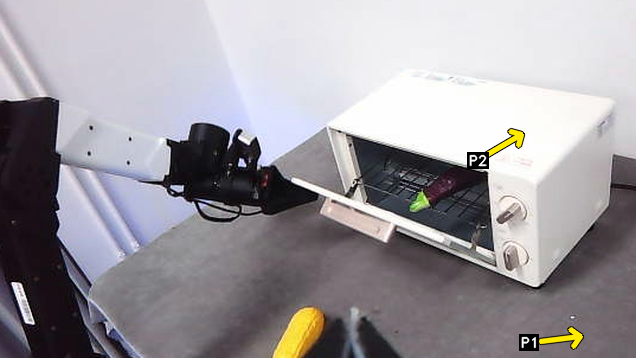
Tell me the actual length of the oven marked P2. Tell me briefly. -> 41.6 cm end to end.
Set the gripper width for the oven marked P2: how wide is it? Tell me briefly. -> Probably around 26.8 cm.
